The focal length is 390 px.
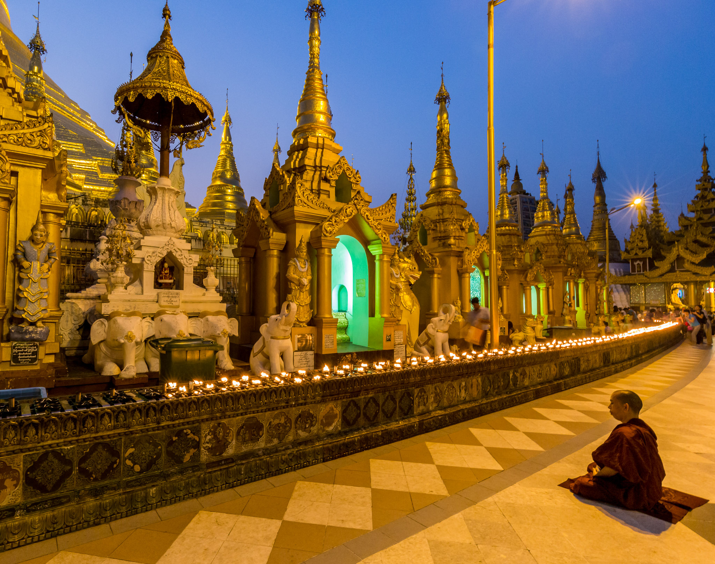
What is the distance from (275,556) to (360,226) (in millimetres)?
7323

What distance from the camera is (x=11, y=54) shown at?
1994 cm

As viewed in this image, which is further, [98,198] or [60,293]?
[98,198]

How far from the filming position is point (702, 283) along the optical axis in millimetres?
32281

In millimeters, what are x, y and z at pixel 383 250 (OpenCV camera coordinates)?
(619, -747, 9344)

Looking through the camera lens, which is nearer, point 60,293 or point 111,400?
point 111,400

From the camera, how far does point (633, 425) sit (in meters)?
3.56

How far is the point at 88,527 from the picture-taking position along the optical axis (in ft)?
9.97

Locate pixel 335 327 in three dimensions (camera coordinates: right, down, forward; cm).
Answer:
(-48, 100, 856)

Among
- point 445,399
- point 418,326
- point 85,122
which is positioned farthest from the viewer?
point 85,122

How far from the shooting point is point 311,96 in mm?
10641

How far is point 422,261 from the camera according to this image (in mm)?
12664

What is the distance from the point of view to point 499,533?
3.11 m

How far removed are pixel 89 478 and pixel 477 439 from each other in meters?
4.32

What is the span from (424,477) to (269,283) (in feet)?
19.1

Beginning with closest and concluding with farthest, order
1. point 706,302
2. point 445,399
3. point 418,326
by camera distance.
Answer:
point 445,399 < point 418,326 < point 706,302

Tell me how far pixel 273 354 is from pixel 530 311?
51.7 ft

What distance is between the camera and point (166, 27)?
8.81 metres

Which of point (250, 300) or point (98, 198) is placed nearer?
point (250, 300)

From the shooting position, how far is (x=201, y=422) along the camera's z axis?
362cm

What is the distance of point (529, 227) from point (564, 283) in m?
44.3

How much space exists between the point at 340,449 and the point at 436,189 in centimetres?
1118

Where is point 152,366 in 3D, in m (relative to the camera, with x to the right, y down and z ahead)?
(-3.65, 1.50, 6.98)
